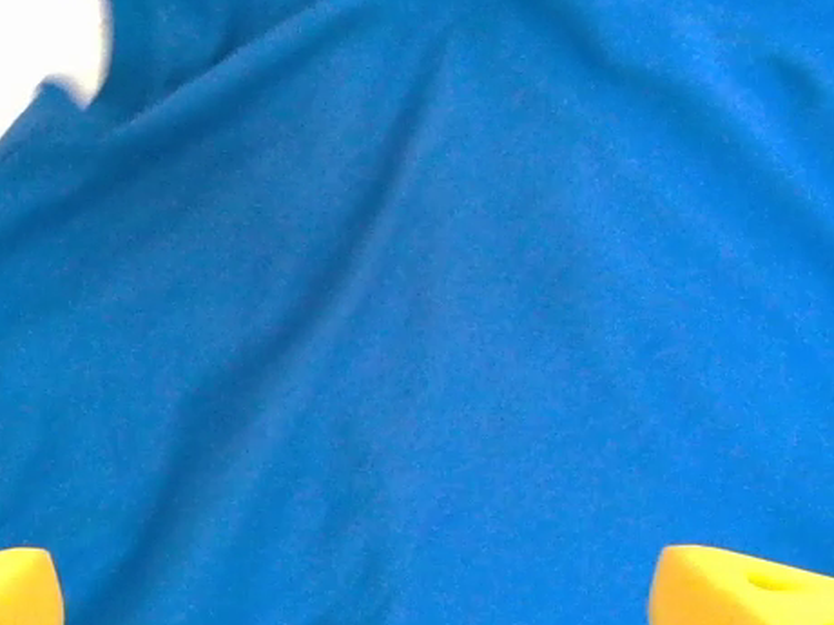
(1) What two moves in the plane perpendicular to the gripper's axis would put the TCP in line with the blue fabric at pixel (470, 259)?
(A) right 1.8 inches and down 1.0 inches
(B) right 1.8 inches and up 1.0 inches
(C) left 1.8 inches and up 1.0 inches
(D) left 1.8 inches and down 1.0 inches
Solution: (A)
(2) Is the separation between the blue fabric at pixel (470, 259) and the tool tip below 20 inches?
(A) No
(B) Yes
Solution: (B)
